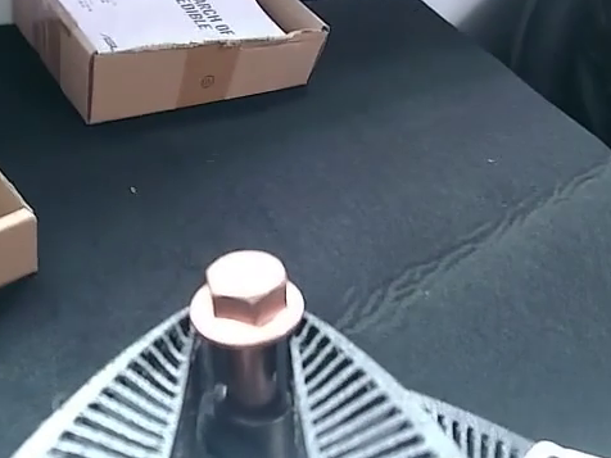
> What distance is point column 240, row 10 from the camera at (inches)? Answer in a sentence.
Point column 240, row 10 lies at roughly 17.2 inches from the camera.
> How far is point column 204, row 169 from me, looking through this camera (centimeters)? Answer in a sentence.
Measured from the camera, point column 204, row 169 is 35.6 centimeters away.
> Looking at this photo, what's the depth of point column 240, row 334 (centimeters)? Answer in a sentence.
Point column 240, row 334 is at a depth of 11.0 centimeters.
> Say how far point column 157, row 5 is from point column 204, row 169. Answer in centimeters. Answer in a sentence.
In the real scene, point column 157, row 5 and point column 204, row 169 are separated by 13.9 centimeters, point to point.
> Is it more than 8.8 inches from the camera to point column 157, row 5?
Yep.
